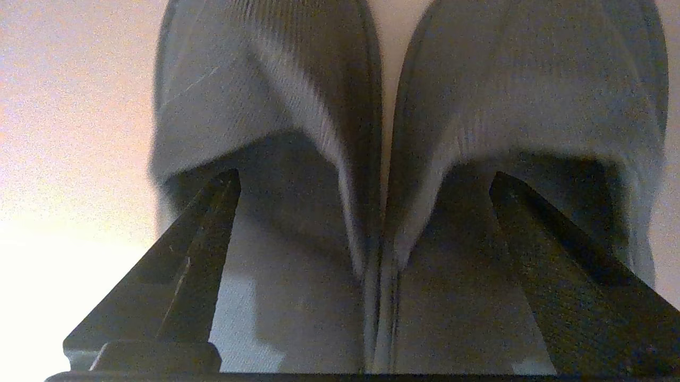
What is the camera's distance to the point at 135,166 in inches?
6.46

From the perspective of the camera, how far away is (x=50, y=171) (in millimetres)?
167

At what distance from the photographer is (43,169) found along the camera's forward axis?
0.550 ft

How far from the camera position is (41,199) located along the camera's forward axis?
16.5 cm

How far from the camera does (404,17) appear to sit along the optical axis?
0.493 ft

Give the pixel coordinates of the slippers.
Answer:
[361, 127]

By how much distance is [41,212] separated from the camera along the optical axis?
6.46 inches

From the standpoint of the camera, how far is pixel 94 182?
0.539 feet

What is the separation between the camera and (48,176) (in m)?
0.167

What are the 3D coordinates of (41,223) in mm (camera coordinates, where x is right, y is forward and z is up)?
(-145, 163, -15)

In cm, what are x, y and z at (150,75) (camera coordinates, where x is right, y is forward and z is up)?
(-9.3, 16.5, 5.7)
